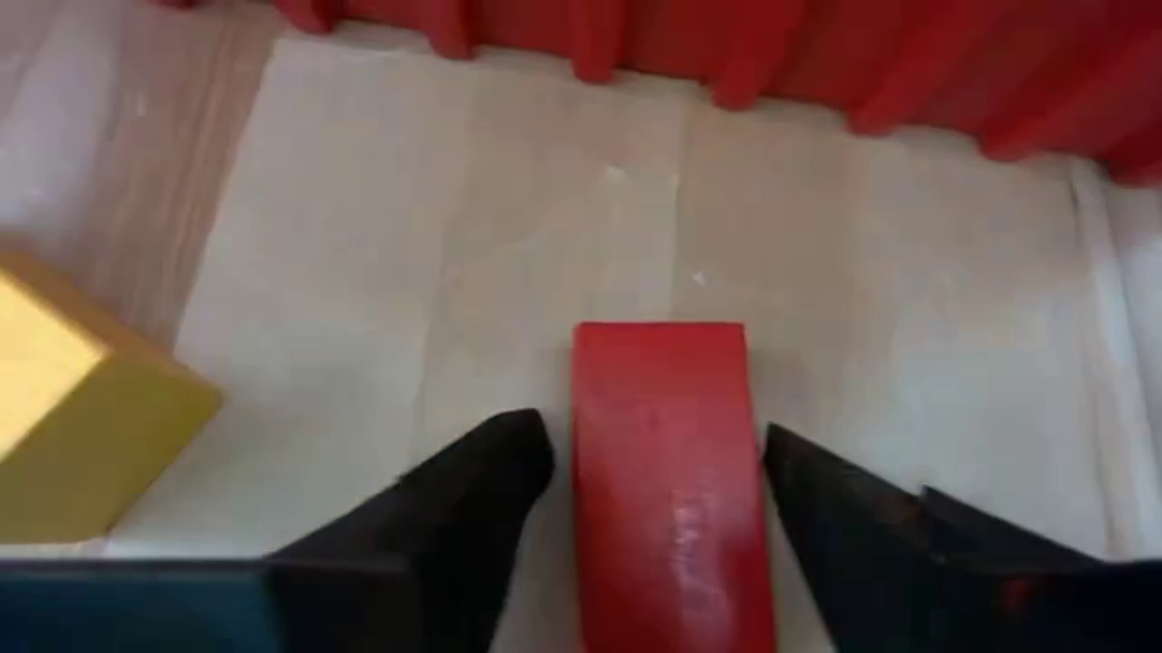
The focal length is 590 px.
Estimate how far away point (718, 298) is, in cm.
10.8
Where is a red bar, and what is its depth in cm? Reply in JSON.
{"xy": [765, 29], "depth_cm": 10.2}
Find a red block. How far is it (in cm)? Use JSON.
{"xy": [667, 479], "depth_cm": 8.4}
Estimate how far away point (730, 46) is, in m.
0.11
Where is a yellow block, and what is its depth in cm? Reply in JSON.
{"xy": [106, 407], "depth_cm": 8.2}
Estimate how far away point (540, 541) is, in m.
0.09
